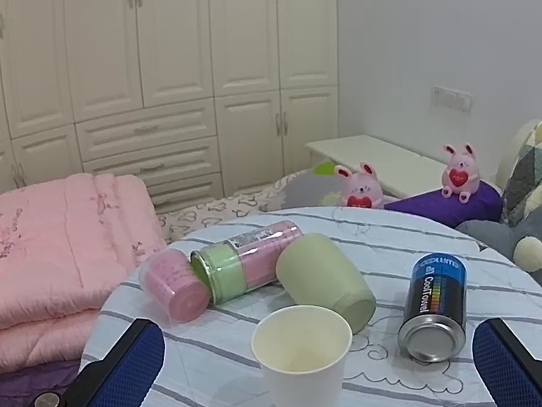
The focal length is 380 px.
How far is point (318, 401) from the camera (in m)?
0.25
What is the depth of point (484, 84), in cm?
130.0
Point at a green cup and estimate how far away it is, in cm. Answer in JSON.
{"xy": [315, 273], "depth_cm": 37.9}
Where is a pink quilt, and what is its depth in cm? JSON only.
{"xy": [12, 281], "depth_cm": 67.5}
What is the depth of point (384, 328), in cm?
38.3
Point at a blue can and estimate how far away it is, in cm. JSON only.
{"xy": [433, 328], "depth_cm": 31.3}
